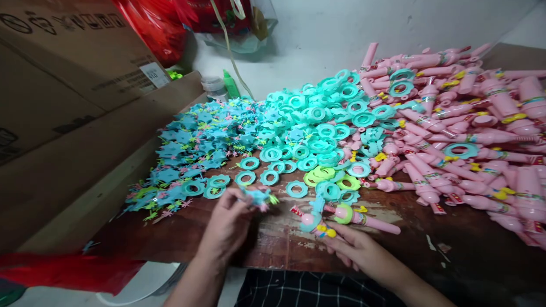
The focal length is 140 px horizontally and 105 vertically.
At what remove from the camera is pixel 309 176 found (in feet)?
1.25

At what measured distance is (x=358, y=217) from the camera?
0.28m

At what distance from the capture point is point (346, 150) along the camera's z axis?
1.279 feet

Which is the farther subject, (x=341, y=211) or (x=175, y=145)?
(x=175, y=145)

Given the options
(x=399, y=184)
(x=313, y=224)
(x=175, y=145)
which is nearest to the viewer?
(x=313, y=224)

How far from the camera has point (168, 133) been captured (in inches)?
17.61

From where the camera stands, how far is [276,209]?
0.34 meters

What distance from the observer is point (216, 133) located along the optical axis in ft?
1.22

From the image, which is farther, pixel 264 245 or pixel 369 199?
pixel 369 199

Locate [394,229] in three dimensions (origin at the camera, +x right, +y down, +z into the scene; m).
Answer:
(0.258, 0.214, 0.271)

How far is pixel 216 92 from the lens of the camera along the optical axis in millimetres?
631

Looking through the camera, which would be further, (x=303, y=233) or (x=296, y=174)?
(x=296, y=174)

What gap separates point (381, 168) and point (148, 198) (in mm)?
586

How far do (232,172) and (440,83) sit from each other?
0.69 meters

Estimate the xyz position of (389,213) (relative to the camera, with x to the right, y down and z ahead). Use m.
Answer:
(0.283, 0.194, 0.309)

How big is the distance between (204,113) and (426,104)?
655mm

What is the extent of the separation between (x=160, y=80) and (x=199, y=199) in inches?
19.87

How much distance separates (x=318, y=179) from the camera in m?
0.36

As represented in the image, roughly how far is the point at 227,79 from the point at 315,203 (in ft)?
2.37

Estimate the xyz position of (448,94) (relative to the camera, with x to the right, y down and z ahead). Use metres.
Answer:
(0.494, -0.222, 0.333)

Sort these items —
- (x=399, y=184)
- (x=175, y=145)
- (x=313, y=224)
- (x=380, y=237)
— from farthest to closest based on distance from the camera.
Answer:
(x=175, y=145)
(x=399, y=184)
(x=380, y=237)
(x=313, y=224)

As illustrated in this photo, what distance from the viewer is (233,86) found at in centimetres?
63.4

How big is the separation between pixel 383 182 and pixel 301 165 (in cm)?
21.5
